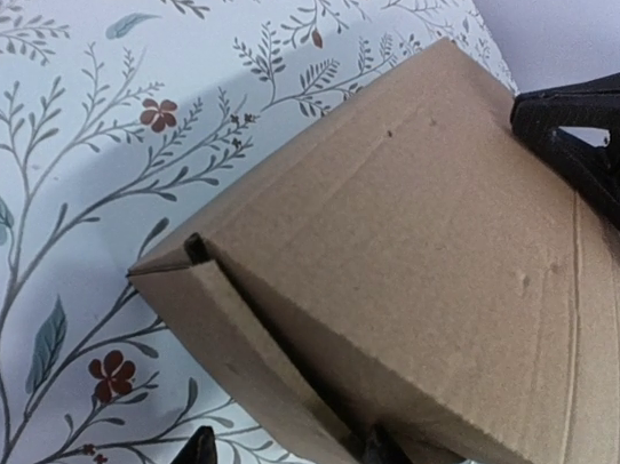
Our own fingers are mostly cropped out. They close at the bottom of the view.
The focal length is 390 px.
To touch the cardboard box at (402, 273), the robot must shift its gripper 0.9 in to the right, 1.8 in up and 0.4 in forward.
